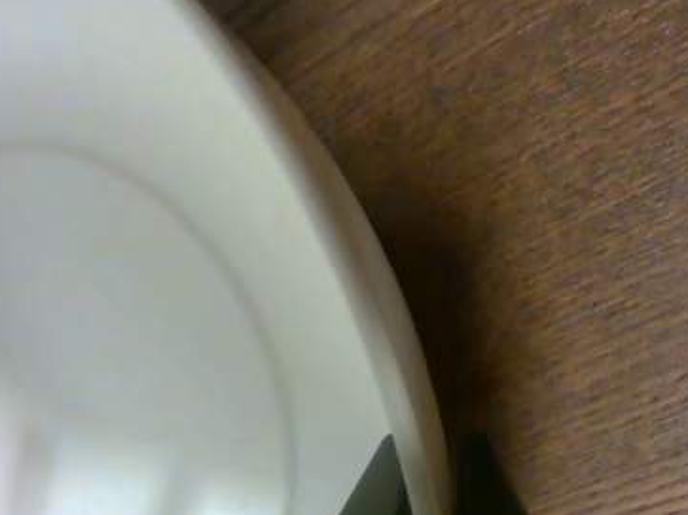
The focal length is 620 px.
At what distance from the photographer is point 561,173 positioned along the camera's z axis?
3.54 inches

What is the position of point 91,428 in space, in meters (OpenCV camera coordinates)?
(-0.051, 0.035, 0.133)

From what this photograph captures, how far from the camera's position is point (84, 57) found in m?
0.12

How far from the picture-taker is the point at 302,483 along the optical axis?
0.12 metres

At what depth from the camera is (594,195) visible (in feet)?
0.29

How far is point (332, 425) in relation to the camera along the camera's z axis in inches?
4.37

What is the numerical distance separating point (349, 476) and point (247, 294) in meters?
0.04

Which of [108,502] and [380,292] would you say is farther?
[108,502]

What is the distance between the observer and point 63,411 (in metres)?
0.14

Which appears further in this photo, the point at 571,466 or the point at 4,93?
the point at 4,93

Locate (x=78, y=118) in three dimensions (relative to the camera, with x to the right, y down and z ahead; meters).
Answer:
(-0.049, -0.026, 0.121)

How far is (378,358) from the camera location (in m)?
0.10

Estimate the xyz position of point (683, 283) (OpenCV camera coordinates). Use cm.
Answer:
(5.0, 0.4, 8.6)

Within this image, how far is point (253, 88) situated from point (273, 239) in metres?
0.03

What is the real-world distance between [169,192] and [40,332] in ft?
0.15

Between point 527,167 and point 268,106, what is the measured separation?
0.146 ft

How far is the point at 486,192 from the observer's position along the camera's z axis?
3.74 inches

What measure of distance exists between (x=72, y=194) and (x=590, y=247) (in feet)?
0.32

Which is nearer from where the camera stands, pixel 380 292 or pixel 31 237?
pixel 380 292

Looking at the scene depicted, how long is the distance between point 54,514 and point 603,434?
4.58 inches

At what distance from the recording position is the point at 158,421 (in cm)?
12.7
